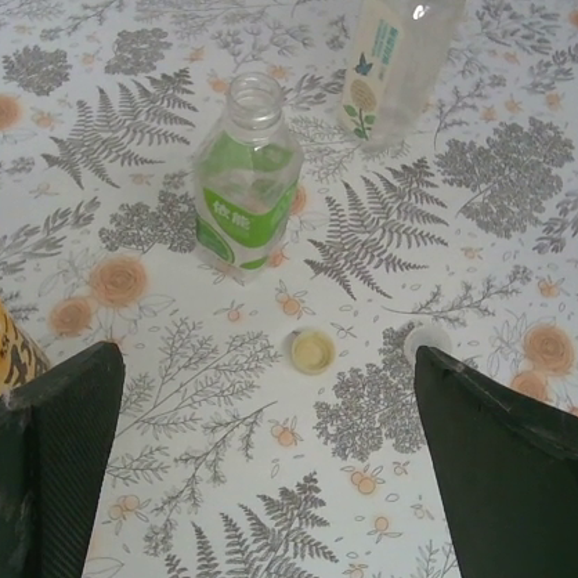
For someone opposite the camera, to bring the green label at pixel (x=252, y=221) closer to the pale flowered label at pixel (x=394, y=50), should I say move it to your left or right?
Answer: left
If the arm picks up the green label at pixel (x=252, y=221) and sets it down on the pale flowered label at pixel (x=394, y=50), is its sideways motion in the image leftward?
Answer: no
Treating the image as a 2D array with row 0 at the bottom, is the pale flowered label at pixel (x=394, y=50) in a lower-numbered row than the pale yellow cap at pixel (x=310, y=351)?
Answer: no
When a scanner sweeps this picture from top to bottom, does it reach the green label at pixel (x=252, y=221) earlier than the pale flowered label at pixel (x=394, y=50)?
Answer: no
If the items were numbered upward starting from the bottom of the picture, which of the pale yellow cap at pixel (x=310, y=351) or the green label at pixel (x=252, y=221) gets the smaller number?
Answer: the pale yellow cap
